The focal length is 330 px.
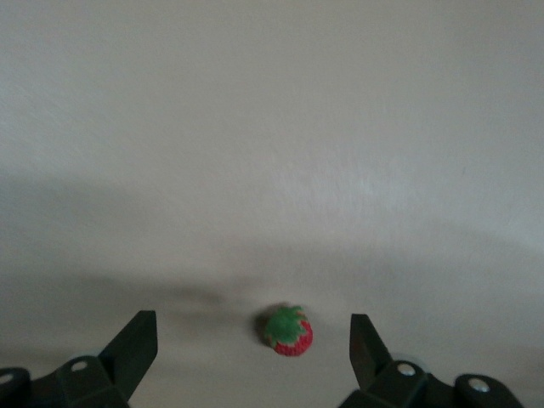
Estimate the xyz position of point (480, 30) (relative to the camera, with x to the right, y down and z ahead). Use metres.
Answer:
(0.166, -0.143, 0.263)

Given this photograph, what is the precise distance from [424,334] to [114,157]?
0.868ft

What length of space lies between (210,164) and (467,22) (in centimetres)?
23.2

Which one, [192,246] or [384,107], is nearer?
[192,246]

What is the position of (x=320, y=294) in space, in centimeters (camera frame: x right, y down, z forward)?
(3.3, 6.4, 24.1)

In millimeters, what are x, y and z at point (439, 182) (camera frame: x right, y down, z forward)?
(131, -20, 261)

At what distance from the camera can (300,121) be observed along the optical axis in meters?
0.232

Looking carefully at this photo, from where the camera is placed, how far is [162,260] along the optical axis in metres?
0.214

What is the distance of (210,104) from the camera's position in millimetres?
217

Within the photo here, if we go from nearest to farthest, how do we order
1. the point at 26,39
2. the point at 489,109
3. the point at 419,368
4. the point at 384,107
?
the point at 419,368 → the point at 26,39 → the point at 384,107 → the point at 489,109

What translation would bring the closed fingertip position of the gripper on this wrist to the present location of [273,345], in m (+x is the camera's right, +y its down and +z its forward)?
(0.009, 0.029, 0.053)

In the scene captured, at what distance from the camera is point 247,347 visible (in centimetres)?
23.0

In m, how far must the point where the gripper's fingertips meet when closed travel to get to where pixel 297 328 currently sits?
0.059

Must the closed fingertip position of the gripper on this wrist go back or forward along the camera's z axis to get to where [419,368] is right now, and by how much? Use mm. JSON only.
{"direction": "back", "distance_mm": 59}

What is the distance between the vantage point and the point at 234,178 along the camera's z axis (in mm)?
223

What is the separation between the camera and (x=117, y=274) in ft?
0.682

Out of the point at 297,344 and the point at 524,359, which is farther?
the point at 524,359

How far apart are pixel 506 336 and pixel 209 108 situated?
1.013 ft

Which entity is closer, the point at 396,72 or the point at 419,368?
the point at 419,368

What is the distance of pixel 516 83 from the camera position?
273mm

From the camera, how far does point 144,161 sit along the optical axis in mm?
209

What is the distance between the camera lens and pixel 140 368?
0.134 meters

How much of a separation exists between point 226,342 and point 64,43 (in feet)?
0.703

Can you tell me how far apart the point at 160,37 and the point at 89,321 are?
0.606 ft

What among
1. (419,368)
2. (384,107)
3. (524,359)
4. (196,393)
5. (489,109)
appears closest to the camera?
(419,368)

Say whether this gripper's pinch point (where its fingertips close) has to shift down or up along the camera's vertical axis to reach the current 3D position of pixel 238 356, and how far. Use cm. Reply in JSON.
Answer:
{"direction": "down", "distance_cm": 4.2}

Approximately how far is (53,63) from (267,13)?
13.8cm
